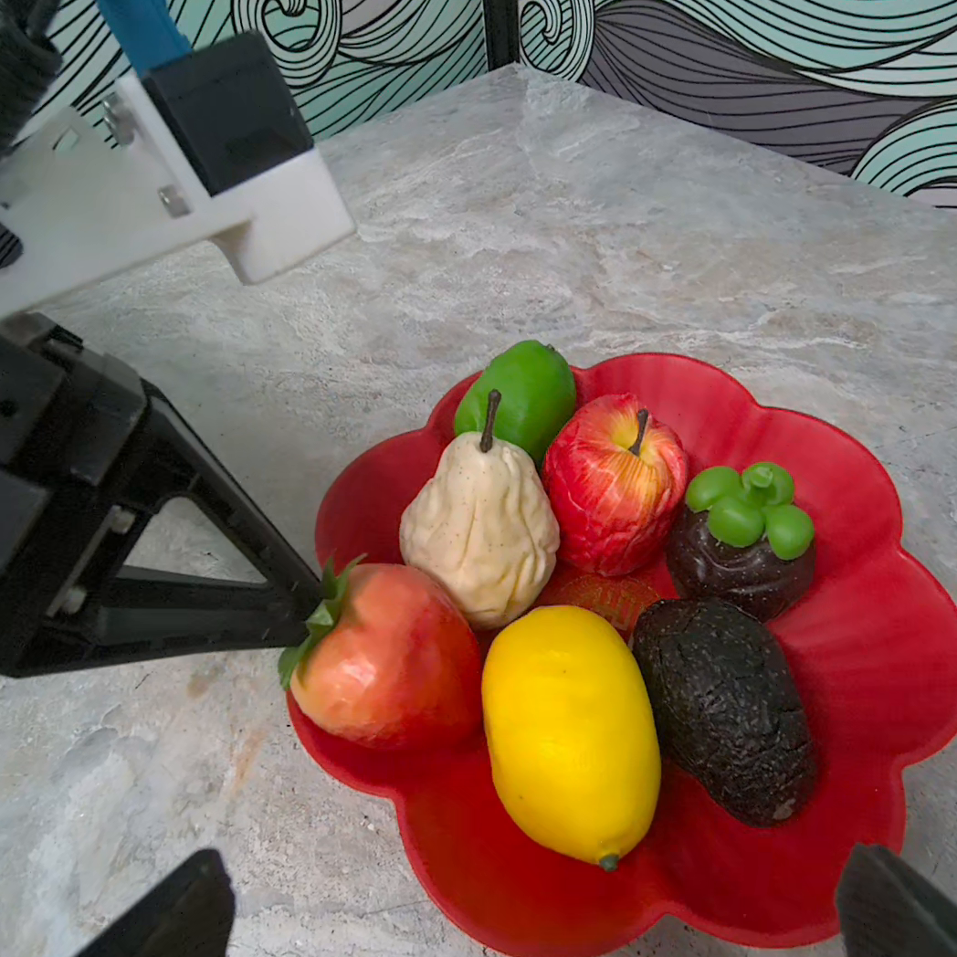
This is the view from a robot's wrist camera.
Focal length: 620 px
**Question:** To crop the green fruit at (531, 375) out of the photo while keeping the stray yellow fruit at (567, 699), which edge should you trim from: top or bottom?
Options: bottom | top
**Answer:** top

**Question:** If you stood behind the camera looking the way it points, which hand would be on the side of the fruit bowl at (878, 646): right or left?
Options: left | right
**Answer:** right

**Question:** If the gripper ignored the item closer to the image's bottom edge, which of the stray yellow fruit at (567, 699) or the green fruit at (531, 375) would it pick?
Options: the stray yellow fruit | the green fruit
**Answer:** the green fruit

